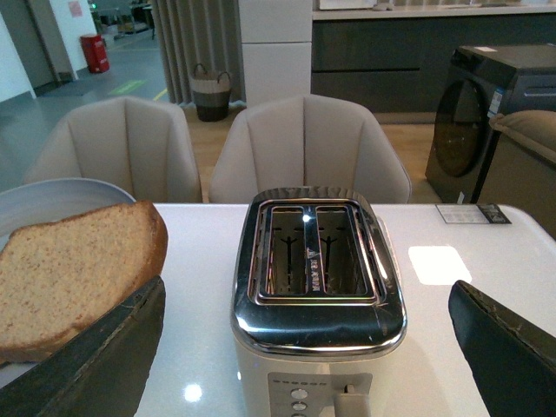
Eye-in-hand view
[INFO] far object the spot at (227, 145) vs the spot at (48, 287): the spot at (227, 145)
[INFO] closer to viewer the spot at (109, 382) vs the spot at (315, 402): the spot at (109, 382)
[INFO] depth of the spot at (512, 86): 151.4 cm
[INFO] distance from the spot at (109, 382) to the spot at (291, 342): 20.6 cm
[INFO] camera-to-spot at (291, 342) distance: 26.3 cm
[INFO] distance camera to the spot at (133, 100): 93.8 cm
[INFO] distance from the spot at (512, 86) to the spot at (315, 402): 173.7 cm
